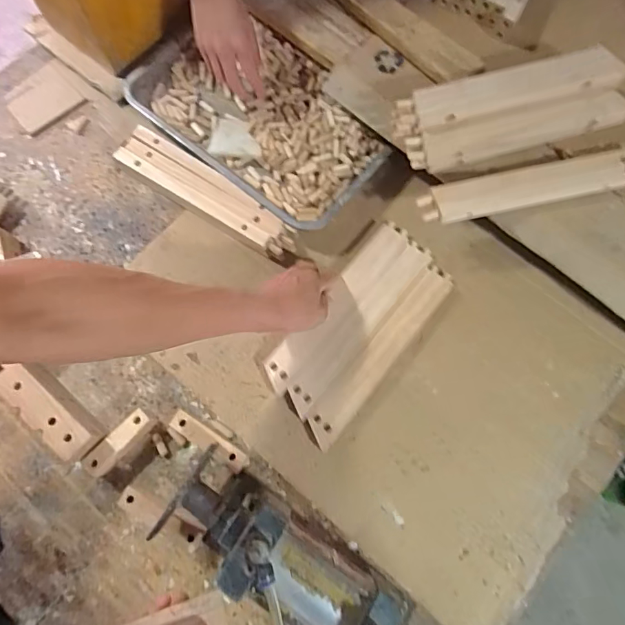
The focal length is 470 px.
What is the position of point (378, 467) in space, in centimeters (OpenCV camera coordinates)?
(8.6, 19.8, 61.6)

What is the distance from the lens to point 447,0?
0.68m

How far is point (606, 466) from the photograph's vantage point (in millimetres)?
626

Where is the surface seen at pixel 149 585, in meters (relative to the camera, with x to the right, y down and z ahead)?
(-0.198, 0.332, 0.594)

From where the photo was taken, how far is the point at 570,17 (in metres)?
0.69

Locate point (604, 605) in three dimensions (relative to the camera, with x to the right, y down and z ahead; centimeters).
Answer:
(76.0, 76.1, 125.4)

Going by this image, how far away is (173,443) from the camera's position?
0.63 meters

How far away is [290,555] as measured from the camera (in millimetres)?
523

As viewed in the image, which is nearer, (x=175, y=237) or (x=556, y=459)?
(x=556, y=459)

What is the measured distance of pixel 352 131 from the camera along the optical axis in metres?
0.70

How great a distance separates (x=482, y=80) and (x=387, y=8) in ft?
0.65

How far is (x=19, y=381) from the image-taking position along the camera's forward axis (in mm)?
584

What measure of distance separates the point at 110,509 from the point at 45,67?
69.2 cm

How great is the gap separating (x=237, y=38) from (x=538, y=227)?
49.0 centimetres

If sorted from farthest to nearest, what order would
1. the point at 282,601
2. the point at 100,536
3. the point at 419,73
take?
the point at 419,73, the point at 100,536, the point at 282,601

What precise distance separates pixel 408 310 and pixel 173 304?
13.10 inches

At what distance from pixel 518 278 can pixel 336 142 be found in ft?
1.11

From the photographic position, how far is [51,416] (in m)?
0.58

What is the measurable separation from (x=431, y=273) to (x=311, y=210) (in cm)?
19.8

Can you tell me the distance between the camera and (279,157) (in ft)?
2.34

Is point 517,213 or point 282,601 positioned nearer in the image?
point 282,601

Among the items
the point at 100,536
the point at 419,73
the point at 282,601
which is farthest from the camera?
the point at 419,73
